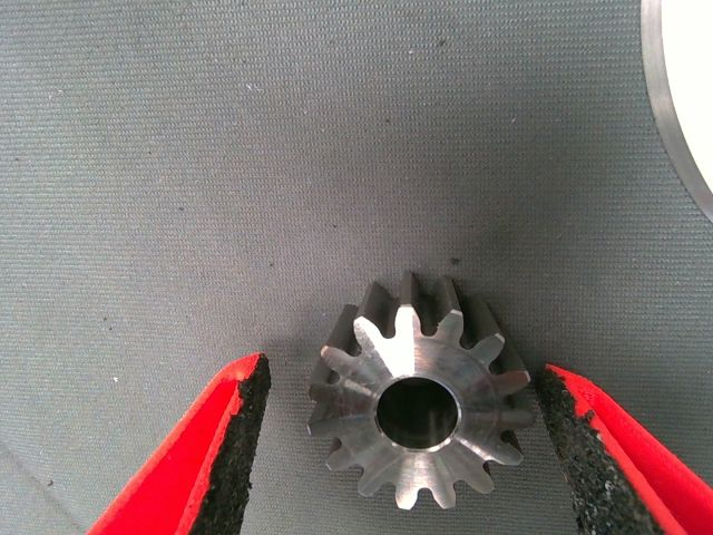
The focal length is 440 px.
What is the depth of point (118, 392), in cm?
11.6
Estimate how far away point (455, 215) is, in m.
0.093
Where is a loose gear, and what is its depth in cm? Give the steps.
Position in the image: (418, 405)
Opposite edges: (321, 358), (522, 427)
Apparent span = sqrt((522 - 321)^2 + (427 - 358)^2) = 213 px
Physical span ≈ 4.1 cm
Distance = focal length * physical span / apparent span = 440 * 4.1 / 213 = 8.5 cm
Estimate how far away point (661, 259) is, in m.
0.091
